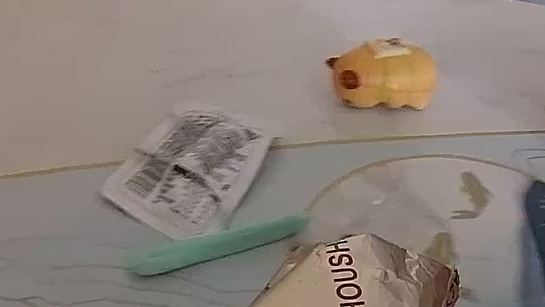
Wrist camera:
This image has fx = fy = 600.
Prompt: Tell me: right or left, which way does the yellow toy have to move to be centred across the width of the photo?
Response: Left.

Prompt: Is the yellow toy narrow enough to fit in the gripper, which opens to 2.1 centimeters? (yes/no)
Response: No.

